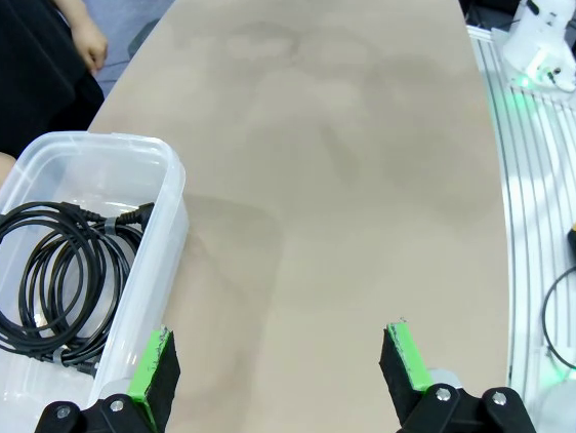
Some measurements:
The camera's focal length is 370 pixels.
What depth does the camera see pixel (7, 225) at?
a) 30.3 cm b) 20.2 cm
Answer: a
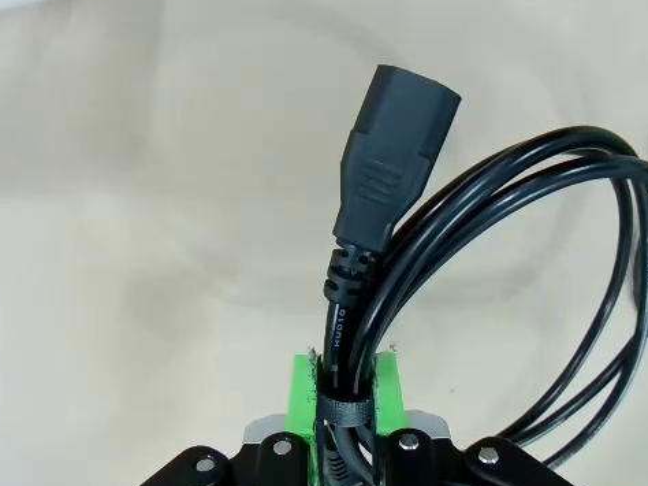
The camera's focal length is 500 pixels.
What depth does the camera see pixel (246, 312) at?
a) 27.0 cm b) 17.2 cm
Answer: a
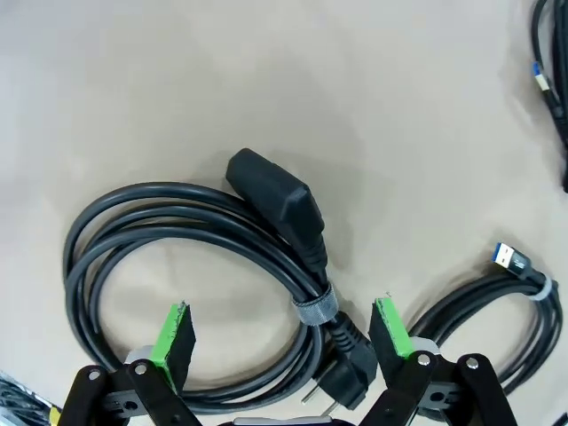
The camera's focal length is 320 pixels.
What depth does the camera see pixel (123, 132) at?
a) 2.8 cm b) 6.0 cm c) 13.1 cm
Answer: c
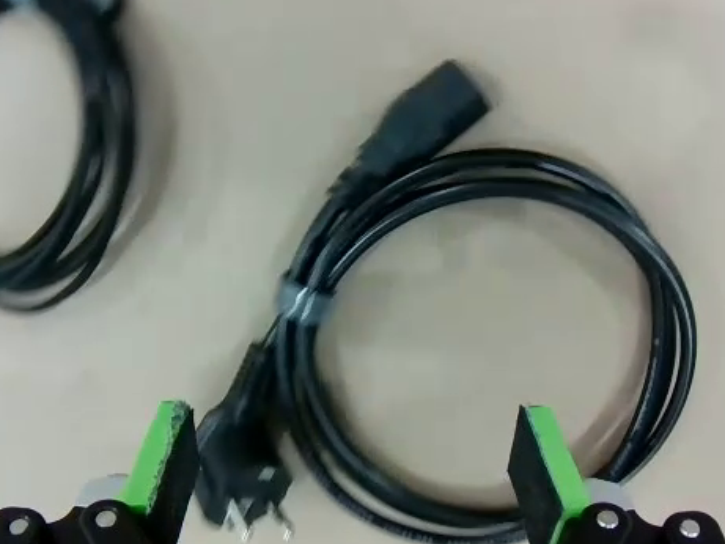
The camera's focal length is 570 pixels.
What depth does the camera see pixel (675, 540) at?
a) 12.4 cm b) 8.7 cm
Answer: b
